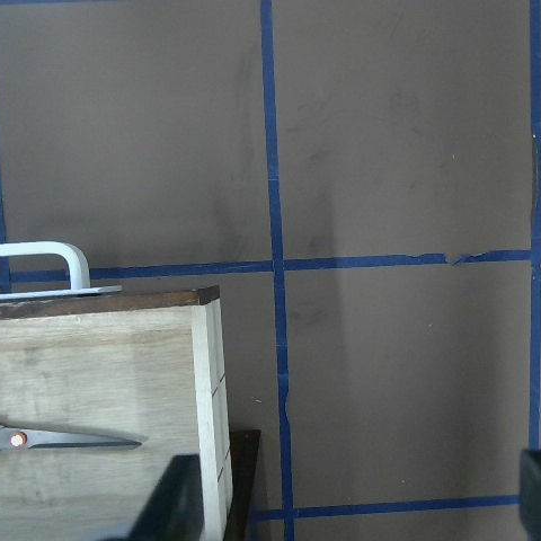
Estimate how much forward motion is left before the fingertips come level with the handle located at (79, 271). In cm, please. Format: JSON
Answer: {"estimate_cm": 16.7}
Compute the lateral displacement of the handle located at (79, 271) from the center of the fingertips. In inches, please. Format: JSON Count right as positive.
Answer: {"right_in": -6.3}
